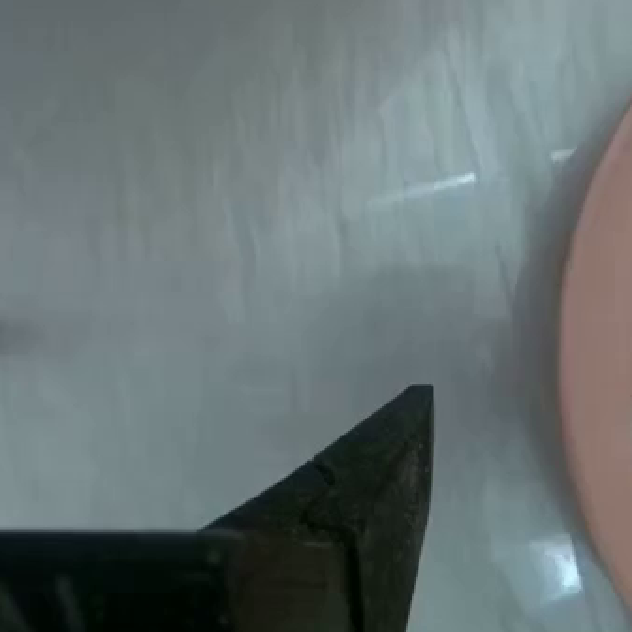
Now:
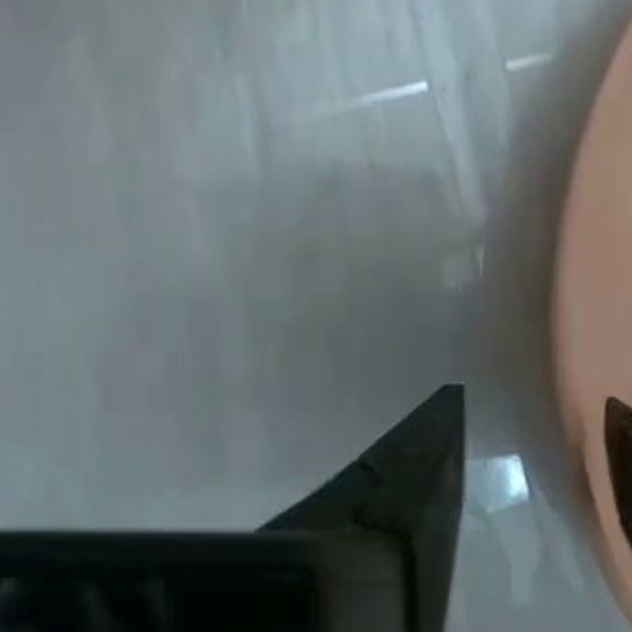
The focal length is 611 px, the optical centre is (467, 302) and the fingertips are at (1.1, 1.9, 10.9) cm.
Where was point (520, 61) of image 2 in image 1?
[556, 154]
